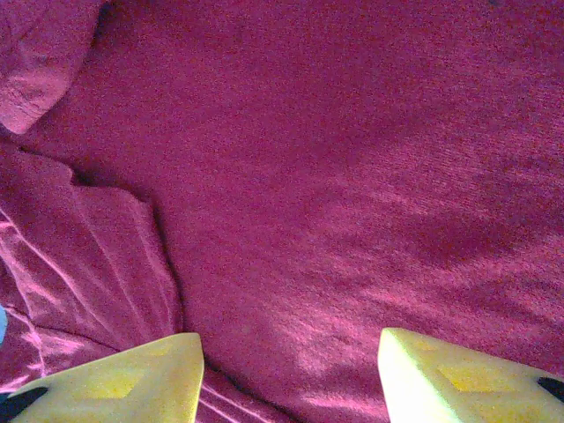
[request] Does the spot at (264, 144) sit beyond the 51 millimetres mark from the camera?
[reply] yes
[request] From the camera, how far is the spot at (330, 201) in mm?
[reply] It's 117 millimetres away.
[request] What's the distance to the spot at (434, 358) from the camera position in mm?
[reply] Looks like 72 millimetres.
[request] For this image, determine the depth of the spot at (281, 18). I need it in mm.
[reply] It's roughly 104 millimetres from the lens.
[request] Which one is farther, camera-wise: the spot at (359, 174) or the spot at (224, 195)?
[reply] The more distant is the spot at (224, 195).
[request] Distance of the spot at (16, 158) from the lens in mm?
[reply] The depth is 208 millimetres.
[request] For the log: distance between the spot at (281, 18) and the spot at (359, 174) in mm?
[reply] It comes to 53 millimetres.
